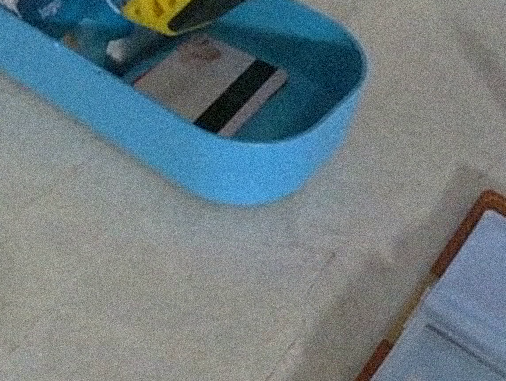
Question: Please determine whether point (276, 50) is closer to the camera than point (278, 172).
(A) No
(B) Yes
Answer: A

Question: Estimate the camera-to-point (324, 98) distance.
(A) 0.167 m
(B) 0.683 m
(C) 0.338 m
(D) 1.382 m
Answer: C

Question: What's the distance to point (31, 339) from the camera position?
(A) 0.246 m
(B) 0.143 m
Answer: A

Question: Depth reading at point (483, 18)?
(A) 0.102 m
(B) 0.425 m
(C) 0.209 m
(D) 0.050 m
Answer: B

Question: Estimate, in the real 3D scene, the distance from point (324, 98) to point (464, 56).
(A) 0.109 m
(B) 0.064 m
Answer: A

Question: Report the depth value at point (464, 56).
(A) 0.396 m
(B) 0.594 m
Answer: A

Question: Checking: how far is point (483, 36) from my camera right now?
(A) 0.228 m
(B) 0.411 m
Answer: B

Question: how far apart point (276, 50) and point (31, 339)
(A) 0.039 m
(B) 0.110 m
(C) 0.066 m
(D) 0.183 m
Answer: D

